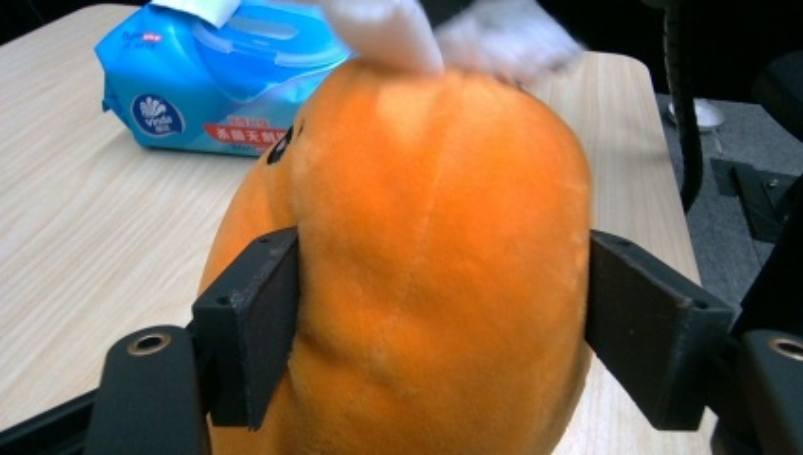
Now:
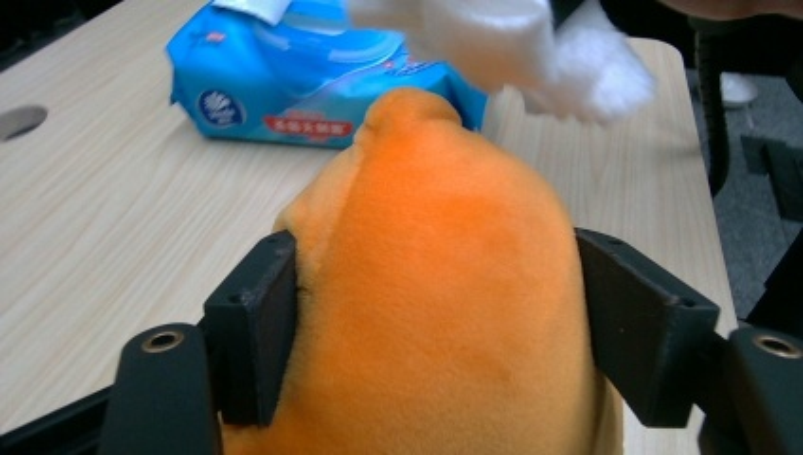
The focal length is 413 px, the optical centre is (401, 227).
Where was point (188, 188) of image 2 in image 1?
[118, 202]
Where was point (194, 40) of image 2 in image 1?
[127, 41]
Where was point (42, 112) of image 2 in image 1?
out of view
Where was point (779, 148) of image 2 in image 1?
[747, 171]
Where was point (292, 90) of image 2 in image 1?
[233, 94]
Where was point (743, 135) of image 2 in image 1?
[712, 158]
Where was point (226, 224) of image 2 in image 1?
[155, 241]
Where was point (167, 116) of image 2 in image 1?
[105, 127]
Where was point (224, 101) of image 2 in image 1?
[160, 107]
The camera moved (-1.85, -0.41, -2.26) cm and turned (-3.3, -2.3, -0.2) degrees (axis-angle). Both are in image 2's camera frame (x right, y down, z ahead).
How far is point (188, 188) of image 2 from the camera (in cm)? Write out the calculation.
Same point in image 1: (118, 202)
Lens distortion: small
Without the rotation = (118, 202) rotated by (3.3, 2.3, 0.2) degrees = (140, 178)
Parallax in x = 140 - 188 = -48 px
Pixels from centre = 140 - 401 = -261 px
Depth = (focal length * move right - pixels from centre * move ahead) / parallax = (413 * (-1.85) - (-261) * (-2.26)) / (-48) = (-764.05 - 589.86) / (-48) = -1353.91 / (-48) = 28.2 cm
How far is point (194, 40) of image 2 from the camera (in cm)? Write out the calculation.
Same point in image 1: (127, 41)
Lens distortion: small
Without the rotation = (127, 41) rotated by (3.3, 2.3, 0.2) degrees = (144, 16)
Parallax in x = 144 - 194 = -50 px
Pixels from centre = 144 - 401 = -257 px
Depth = (focal length * move right - pixels from centre * move ahead) / parallax = (413 * (-1.85) - (-257) * (-2.26)) / (-50) = (-764.05 - 580.82) / (-50) = -1344.87 / (-50) = 26.9 cm
